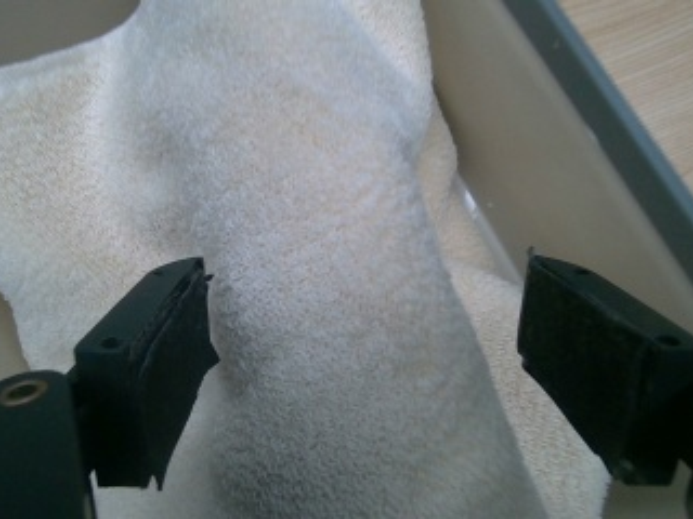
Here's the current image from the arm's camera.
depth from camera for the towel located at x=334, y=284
approx. 9.2 cm
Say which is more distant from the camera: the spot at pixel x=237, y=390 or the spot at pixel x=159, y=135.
the spot at pixel x=159, y=135
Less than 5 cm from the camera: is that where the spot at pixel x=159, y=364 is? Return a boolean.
false
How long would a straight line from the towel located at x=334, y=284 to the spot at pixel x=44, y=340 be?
approx. 9.1 cm
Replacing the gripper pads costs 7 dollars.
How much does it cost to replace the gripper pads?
Replacing the gripper pads costs 7 dollars.
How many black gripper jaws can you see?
There are two black gripper jaws in view.
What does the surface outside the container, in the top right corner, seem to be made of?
It seems to be made of wood or a wood-look material.
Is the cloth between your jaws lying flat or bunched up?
Bunched up into a ridge
